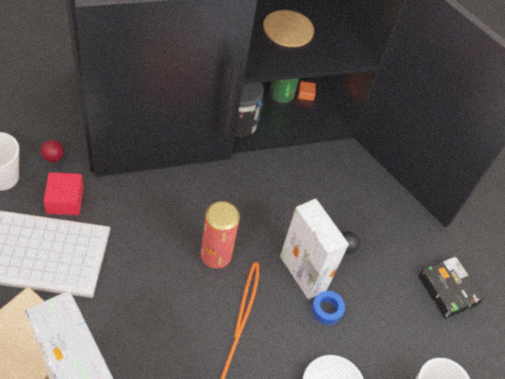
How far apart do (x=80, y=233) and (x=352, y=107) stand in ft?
1.892

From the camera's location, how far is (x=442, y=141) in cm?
114.4

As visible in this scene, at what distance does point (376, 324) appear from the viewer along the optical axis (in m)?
1.111

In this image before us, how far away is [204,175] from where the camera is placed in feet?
4.082

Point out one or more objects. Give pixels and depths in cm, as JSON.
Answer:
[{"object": "box", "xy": [312, 248], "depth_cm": 103.6}, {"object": "coaster", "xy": [288, 28], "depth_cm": 120.2}]

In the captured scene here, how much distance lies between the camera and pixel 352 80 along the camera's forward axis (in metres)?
1.296

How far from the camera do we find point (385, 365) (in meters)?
1.072

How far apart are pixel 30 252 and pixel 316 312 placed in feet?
1.579

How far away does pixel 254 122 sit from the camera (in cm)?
127.3

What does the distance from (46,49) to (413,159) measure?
781 millimetres

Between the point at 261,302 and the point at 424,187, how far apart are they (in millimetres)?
383

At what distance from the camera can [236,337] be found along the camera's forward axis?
3.485 feet

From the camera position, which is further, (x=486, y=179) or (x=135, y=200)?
(x=486, y=179)

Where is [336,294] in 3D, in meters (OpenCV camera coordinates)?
(0.141, 0.177, 1.113)

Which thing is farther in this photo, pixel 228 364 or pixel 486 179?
pixel 486 179

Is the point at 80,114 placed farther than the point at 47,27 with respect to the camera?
No

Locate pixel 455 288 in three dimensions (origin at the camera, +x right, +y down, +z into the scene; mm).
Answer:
(350, 170, 1139)

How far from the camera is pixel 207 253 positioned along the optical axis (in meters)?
1.100
